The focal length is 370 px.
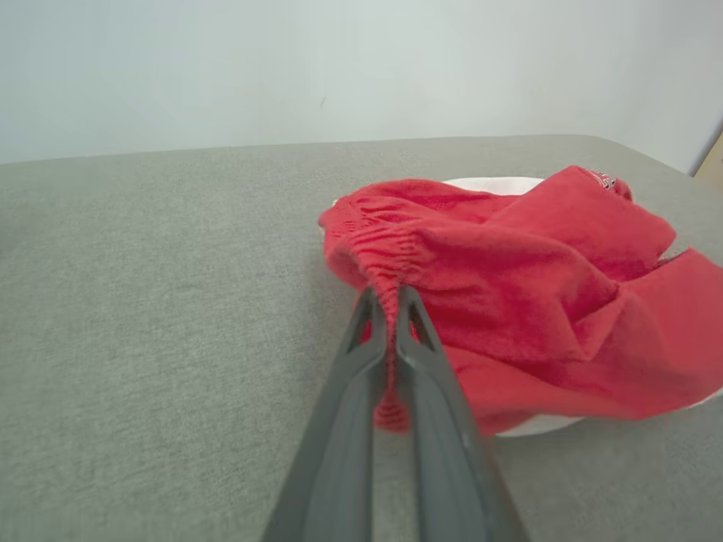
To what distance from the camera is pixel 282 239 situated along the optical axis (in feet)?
0.830

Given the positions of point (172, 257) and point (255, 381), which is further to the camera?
point (172, 257)

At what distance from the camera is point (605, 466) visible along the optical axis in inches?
6.79

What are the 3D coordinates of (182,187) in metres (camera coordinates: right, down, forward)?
(-0.145, -0.068, 0.301)

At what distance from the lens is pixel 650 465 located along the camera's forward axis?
0.578 feet

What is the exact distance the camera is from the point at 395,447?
0.537 feet

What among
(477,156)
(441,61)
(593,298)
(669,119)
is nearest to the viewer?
(593,298)

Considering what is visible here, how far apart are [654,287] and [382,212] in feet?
0.488

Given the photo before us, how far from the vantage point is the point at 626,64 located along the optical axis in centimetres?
78.4

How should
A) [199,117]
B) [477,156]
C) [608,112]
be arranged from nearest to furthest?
[477,156] < [199,117] < [608,112]

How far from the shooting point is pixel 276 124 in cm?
57.7

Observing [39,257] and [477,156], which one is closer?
[39,257]

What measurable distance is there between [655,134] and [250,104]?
1.091 metres

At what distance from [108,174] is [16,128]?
275mm

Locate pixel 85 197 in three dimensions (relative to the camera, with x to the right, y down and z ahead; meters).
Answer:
(-0.209, -0.056, 0.279)

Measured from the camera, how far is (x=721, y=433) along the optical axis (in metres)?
0.194

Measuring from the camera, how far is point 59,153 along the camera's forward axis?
1.601 ft

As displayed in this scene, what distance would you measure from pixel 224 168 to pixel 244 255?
0.142 meters

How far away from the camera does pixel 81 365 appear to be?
172mm

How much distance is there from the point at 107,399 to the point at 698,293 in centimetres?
30.4

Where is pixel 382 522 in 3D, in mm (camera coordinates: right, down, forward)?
(8, 98, 144)

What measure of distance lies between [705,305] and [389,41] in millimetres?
555
